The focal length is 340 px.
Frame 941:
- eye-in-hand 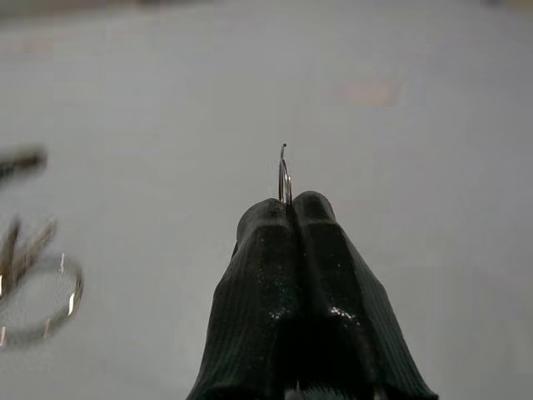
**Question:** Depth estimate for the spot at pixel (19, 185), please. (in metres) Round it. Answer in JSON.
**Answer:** {"answer_m": 0.21}

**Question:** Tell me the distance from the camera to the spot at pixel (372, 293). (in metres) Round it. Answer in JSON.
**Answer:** {"answer_m": 0.06}

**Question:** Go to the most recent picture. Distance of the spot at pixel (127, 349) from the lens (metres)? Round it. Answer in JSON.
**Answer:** {"answer_m": 0.14}

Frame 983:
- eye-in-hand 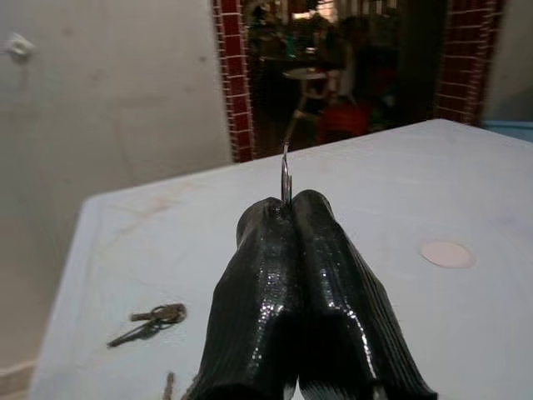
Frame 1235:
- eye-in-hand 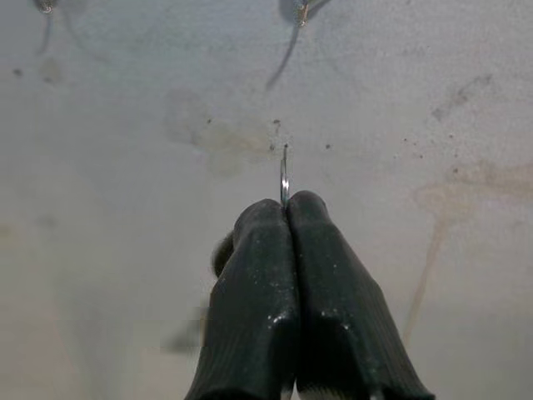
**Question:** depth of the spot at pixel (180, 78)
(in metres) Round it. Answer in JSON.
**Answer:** {"answer_m": 0.31}

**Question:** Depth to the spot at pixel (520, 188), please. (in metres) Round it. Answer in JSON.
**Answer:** {"answer_m": 0.29}

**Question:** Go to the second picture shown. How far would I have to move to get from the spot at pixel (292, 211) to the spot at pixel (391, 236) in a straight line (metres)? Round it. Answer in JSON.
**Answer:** {"answer_m": 0.34}

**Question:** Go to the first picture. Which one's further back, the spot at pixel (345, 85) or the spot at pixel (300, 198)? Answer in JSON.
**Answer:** {"answer": "spot at pixel (345, 85)"}

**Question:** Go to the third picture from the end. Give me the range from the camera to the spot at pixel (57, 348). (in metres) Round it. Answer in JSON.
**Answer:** {"answer_m": 0.14}

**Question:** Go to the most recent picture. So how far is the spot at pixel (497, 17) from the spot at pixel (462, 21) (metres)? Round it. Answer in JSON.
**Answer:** {"answer_m": 0.02}

